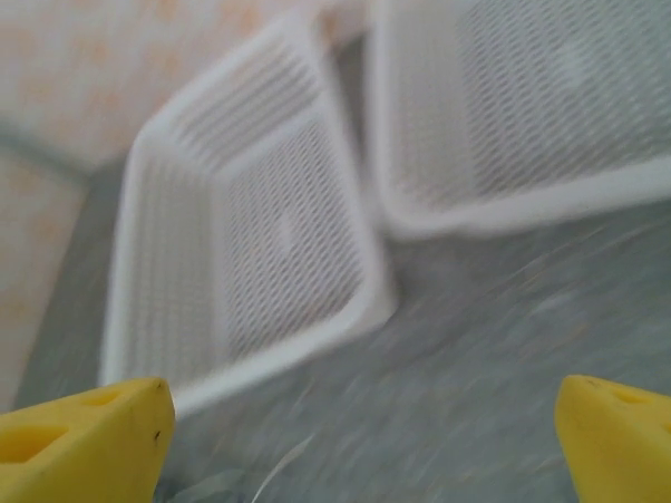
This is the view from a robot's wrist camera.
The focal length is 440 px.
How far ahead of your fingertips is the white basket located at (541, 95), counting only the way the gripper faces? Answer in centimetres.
About 30.2 centimetres.

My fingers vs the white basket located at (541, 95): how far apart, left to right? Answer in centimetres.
Right: 14.8 centimetres.

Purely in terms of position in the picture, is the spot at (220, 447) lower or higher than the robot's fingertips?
Lower.

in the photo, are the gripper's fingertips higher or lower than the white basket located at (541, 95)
Lower.

